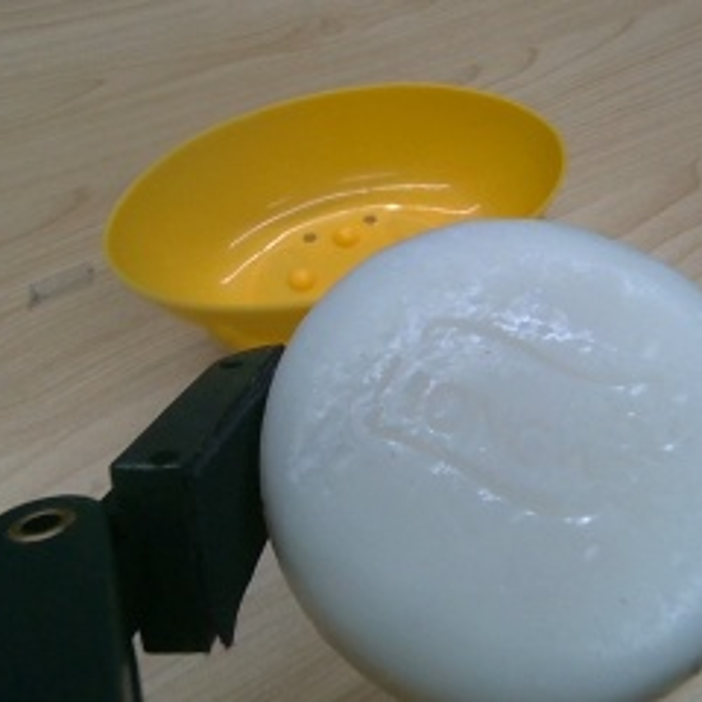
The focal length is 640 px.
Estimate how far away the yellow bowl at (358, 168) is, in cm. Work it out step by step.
Actual size ≈ 12.0 cm
Edges: (138, 290), (512, 103)
Apparent size = √((512 − 138)² + (290 − 103)²) = 418 px
Depth = focal length × actual size ÷ apparent size = 640 × 12.0 ÷ 418 = 18.4 cm
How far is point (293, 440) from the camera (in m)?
0.074
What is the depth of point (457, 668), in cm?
6.3
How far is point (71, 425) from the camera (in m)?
0.186
